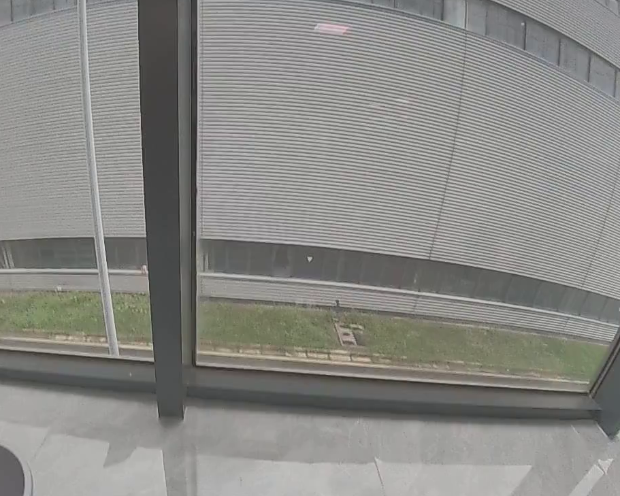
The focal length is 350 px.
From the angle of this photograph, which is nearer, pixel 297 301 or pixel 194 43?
pixel 194 43

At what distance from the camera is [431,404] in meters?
0.94

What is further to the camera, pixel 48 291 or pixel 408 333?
pixel 408 333

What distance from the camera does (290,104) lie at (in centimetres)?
74.2

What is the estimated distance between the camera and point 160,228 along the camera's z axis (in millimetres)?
616

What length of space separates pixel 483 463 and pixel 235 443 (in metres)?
0.64

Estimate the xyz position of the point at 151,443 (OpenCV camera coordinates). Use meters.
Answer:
(-0.340, 0.430, 0.644)

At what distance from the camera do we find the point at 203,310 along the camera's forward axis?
0.83m

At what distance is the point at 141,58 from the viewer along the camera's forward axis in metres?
0.53

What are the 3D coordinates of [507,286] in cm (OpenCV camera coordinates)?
(54.5, 7.6, 96.8)

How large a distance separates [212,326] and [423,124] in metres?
0.68

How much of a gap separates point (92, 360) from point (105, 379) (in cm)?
9.5

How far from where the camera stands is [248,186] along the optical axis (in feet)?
2.53

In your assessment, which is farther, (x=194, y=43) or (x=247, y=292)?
(x=247, y=292)

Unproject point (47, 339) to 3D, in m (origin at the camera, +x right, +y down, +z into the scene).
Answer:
(-0.726, 0.222, 0.776)

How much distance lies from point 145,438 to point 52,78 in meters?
0.85

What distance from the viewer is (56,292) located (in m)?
0.75

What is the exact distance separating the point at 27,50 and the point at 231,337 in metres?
0.85

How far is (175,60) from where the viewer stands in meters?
0.55

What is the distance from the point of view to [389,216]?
0.85 metres

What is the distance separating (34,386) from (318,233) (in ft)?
2.85
